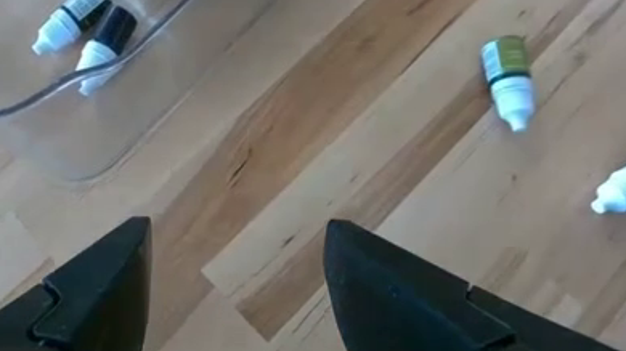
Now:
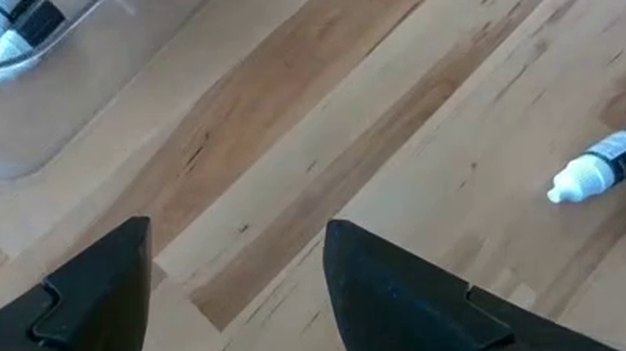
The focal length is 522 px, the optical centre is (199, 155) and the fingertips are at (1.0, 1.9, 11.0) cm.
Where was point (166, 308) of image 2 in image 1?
[214, 318]
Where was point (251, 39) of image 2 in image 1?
[293, 54]
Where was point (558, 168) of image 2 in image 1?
[600, 179]
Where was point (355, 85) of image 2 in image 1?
[395, 99]
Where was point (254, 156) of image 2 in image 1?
[296, 169]
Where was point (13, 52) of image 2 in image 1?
[100, 58]
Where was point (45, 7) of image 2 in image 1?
[117, 16]
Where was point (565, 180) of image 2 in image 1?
[609, 191]
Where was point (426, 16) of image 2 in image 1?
[462, 31]
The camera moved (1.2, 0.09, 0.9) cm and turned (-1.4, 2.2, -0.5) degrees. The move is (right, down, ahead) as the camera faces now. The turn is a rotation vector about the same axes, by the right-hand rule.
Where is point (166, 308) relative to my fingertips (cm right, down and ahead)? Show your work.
Same point in image 1: (214, 318)
Lens distortion: small
With the camera's turn undone = (214, 318) rotated by (1.4, -2.2, 0.5) degrees = (193, 304)
Shift in x = 193 − 166 = 27 px
Pixels from centre = 193 − 199 = -6 px
Depth = (focal length × move right − pixels from centre × move ahead) ÷ shift = (522 × 1.2 − (-6) × 0.9) ÷ 27 = (626.4 − (-5.4)) ÷ 27 = 631.8 ÷ 27 = 23.4 cm
Right of the camera = (x − centre x) × depth ÷ focal length = (166 − 199) × 23.4 ÷ 522 = -1.5 cm
Down from the camera = (y − centre y) × depth ÷ focal length = (308 − 155) × 23.4 ÷ 522 = 6.9 cm
From the fingertips = (right, down, depth) − fingertips = (-1.5, 6.9, 23.4) − (1.0, 1.9, 11.0) = (-2.5, 5.0, 12.4) cm
Between the fingers? no
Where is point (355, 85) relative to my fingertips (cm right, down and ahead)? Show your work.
Same point in image 1: (395, 99)
Lens distortion: small
With the camera's turn undone = (395, 99) rotated by (1.4, -2.2, 0.5) degrees = (373, 89)
Shift in x = 373 − 355 = 18 px
Pixels from centre = 373 − 199 = 174 px
Depth = (focal length × move right − pixels from centre × move ahead) ÷ shift = (522 × 1.2 − 174 × 0.9) ÷ 18 = (626.4 − 156.6) ÷ 18 = 469.8 ÷ 18 = 26.1 cm
Right of the camera = (x − centre x) × depth ÷ focal length = (355 − 199) × 26.1 ÷ 522 = 7.8 cm
Down from the camera = (y − centre y) × depth ÷ focal length = (85 − 155) × 26.1 ÷ 522 = -3.5 cm
From the fingertips = (right, down, depth) − fingertips = (7.8, -3.5, 26.1) − (1.0, 1.9, 11.0) = (6.8, -5.4, 15.1) cm
Between the fingers? no
